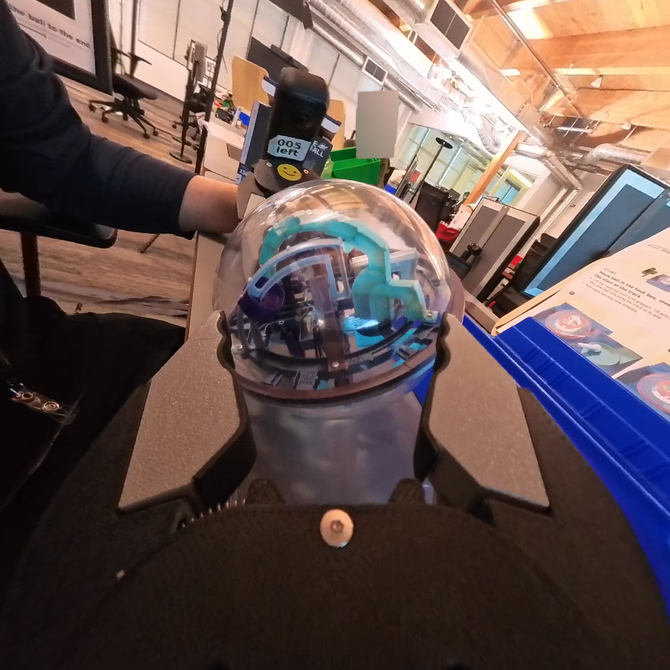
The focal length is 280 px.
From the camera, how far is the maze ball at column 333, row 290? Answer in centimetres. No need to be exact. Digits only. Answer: 13
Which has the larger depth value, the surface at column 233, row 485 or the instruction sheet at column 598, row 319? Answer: instruction sheet at column 598, row 319
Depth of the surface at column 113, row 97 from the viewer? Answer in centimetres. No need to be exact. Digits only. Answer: 382
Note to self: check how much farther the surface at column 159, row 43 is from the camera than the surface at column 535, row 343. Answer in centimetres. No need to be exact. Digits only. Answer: 407
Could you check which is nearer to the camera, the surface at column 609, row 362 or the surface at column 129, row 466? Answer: surface at column 129, row 466
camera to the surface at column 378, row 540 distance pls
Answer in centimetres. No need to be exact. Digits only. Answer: 5
